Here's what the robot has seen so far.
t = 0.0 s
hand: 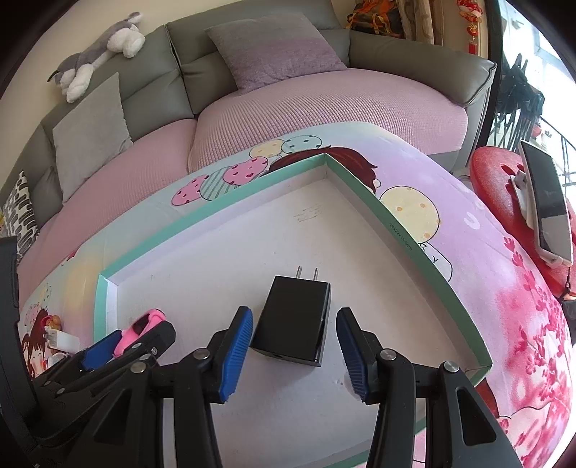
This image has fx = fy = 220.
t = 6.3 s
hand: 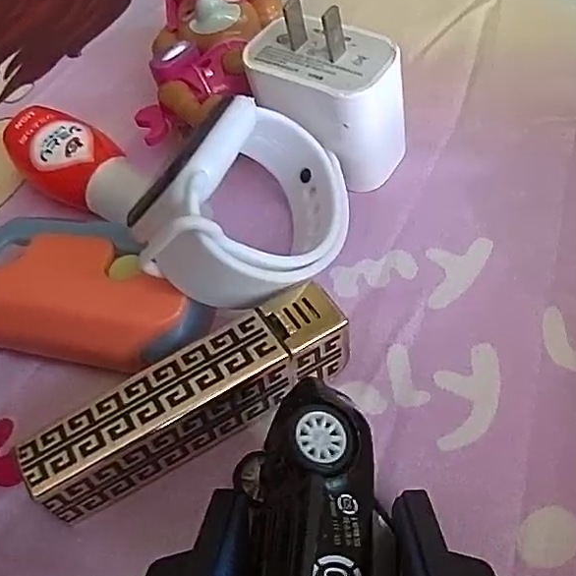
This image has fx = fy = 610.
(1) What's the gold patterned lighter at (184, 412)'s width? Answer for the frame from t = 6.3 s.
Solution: 0.023m.
